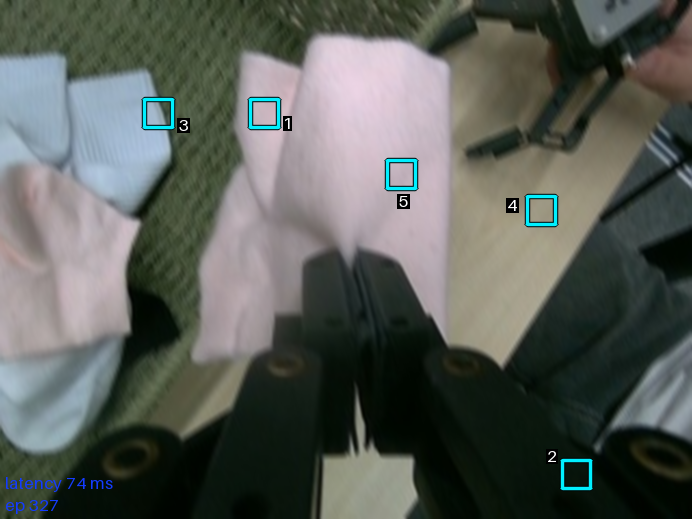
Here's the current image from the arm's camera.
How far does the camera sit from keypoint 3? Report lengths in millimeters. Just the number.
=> 282
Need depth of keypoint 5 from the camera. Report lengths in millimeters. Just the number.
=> 138
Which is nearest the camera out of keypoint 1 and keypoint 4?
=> keypoint 1
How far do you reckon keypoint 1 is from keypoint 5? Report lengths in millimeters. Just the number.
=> 47
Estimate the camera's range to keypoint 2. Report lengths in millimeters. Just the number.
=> 53
